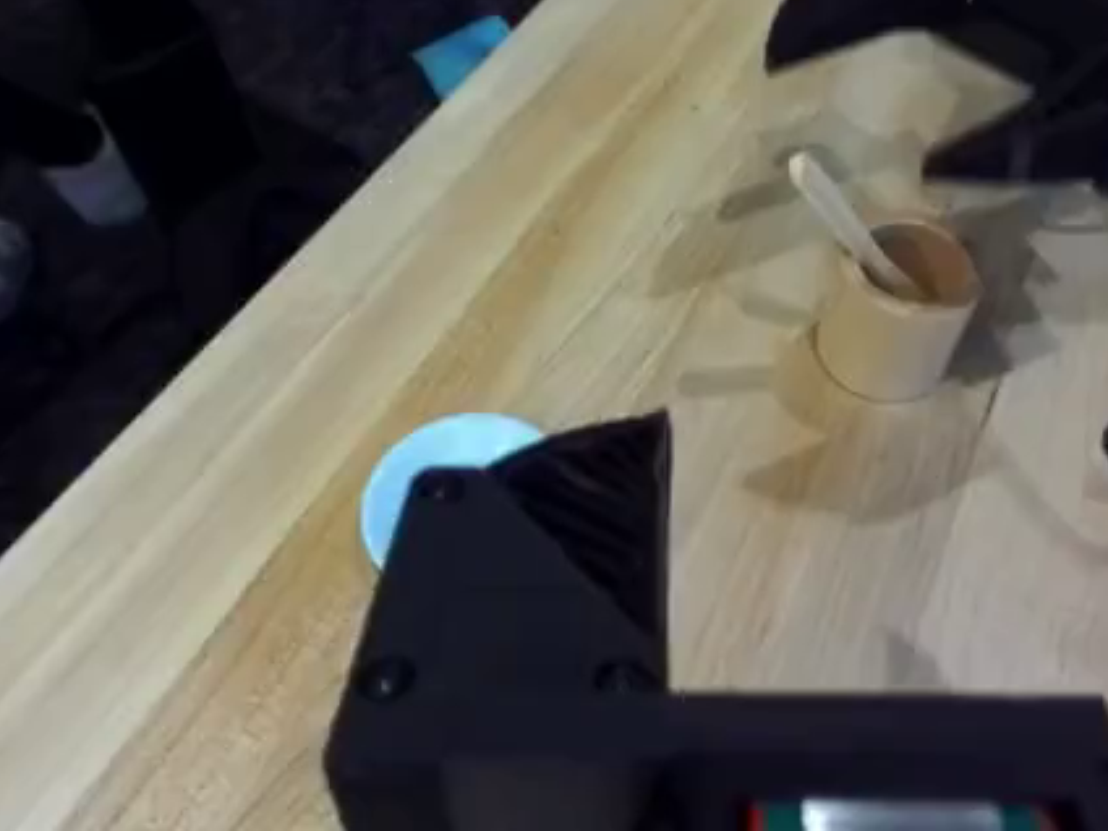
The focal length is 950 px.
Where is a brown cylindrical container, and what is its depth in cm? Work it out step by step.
Pixel: (889, 333)
Edge pixels: (858, 392), (935, 225)
Size in pixels = sqrt((935 - 858)^2 + (392 - 225)^2) = 184 px
Physical size: about 7.6 cm
Depth = focal length * physical size / size in pixels = 950 * 7.6 / 184 = 39.2 cm
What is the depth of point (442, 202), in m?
0.47
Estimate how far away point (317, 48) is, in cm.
183.2
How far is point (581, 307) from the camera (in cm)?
43.4
